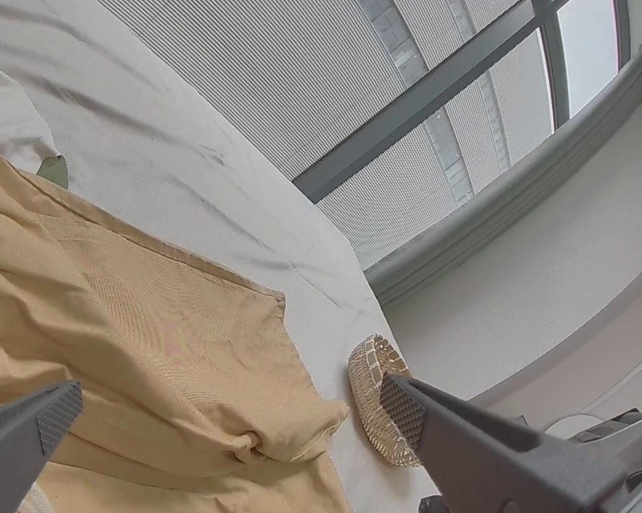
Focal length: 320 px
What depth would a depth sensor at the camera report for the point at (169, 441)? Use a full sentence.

Looking through the camera, the point at (169, 441) is about 16.6 cm away.

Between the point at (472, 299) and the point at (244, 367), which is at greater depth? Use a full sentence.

Comparing the point at (472, 299) with the point at (244, 367), the object at greater depth is the point at (472, 299).

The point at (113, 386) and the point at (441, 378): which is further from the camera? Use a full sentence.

Seen from the camera, of the point at (113, 386) and the point at (441, 378) the further one is the point at (441, 378).

